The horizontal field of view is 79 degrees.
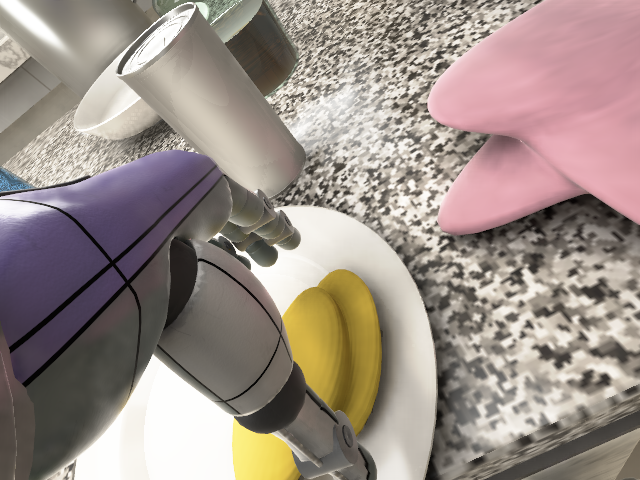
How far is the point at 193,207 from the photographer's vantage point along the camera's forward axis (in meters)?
0.102

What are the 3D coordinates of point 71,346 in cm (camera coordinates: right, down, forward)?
(-3.5, 1.5, 5.5)

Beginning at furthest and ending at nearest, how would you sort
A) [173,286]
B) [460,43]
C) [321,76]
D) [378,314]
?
[321,76], [460,43], [378,314], [173,286]

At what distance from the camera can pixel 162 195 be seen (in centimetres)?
9.2

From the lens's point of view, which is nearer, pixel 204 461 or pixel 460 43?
pixel 204 461

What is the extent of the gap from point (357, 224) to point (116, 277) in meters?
0.199

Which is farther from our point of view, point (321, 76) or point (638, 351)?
point (321, 76)

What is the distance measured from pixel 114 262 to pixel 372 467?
119mm

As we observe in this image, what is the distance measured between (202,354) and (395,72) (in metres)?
0.328

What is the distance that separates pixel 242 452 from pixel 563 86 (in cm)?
24.0

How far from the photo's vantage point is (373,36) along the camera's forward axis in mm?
401

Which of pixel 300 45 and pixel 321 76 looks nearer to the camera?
pixel 321 76

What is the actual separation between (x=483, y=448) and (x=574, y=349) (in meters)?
0.059

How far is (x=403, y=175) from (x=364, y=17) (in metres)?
0.253

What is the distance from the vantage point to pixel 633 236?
185mm

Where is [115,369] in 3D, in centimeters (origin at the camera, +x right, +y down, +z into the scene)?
(-3.4, 2.1, 6.4)

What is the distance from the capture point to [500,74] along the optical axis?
0.209 meters

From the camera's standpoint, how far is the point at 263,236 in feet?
0.636

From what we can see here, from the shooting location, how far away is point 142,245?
0.074 metres

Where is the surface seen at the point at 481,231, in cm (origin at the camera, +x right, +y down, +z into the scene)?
(8.8, -0.5, 21.4)

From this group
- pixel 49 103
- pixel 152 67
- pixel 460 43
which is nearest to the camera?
pixel 152 67

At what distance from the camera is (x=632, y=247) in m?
0.183

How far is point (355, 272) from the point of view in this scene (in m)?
0.237
